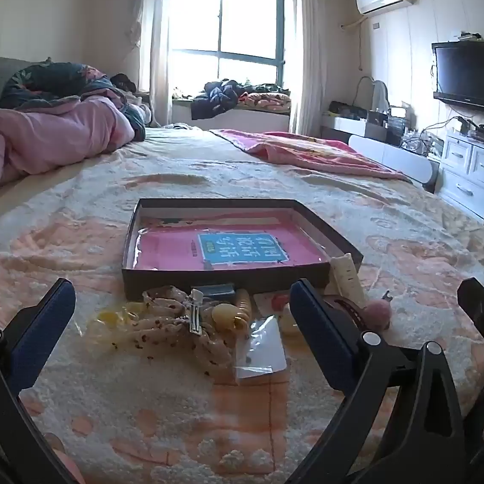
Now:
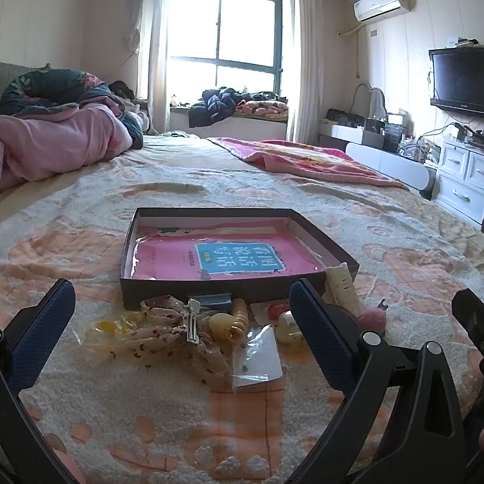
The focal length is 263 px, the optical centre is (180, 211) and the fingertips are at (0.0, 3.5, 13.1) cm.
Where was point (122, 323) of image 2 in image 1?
[124, 314]
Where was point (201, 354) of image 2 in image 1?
[204, 346]
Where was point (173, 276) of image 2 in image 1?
[176, 267]
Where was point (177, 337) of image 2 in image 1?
[180, 328]
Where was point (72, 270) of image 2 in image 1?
[74, 261]
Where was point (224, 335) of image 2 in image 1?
[228, 326]
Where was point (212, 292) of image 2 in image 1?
[215, 282]
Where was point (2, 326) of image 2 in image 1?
[3, 322]
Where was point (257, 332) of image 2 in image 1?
[261, 323]
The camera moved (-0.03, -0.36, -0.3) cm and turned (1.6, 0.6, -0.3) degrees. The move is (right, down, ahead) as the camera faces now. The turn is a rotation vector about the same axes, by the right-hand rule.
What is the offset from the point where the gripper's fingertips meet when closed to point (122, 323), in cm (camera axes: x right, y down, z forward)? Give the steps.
In image 1: (124, 314)
Lens distortion: too large to triangulate
Depth by eye ≈ 22.6 cm
Right of the camera ≈ -5.4 cm
Down from the camera ≈ 10.5 cm
From the fingertips = (right, down, depth) - fingertips = (-5.4, 10.5, 22.6) - (0.0, 3.5, 13.1) = (-5.4, 7.0, 9.5) cm
Would closing now pinch that exact spot? no
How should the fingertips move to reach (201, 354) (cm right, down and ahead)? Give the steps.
In image 1: (204, 346)
Lens distortion: too large to triangulate
Depth by eye ≈ 18.7 cm
Right of the camera ≈ 1.7 cm
Down from the camera ≈ 11.5 cm
From the fingertips = (right, down, depth) - fingertips = (1.7, 11.5, 18.7) - (0.0, 3.5, 13.1) = (1.7, 8.0, 5.6) cm
Would closing now pinch that exact spot? no
